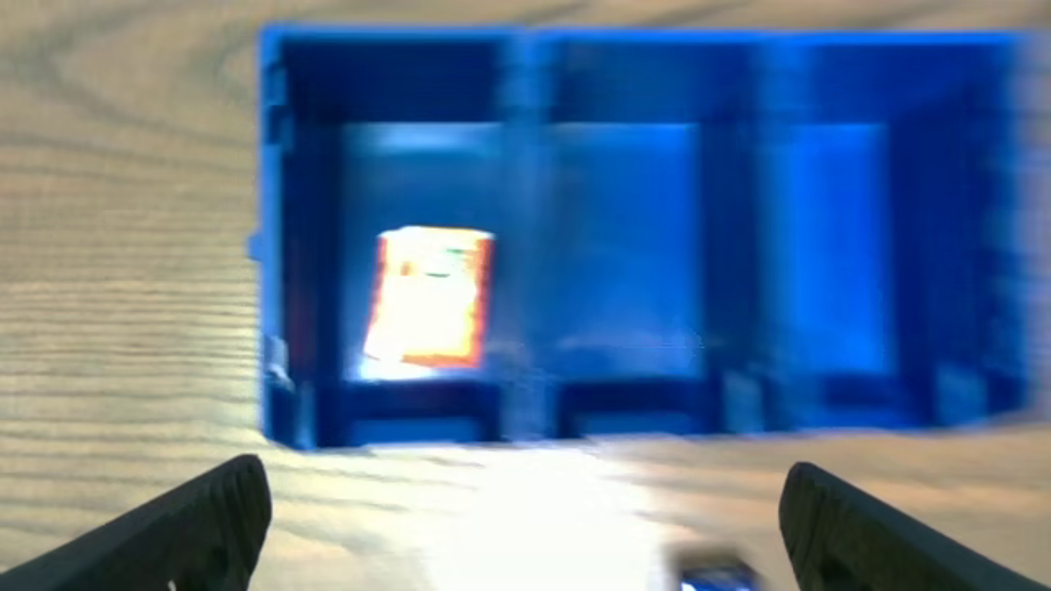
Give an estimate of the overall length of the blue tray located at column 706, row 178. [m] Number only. 0.290
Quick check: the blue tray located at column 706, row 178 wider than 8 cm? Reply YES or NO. YES
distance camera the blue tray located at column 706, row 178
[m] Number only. 0.271
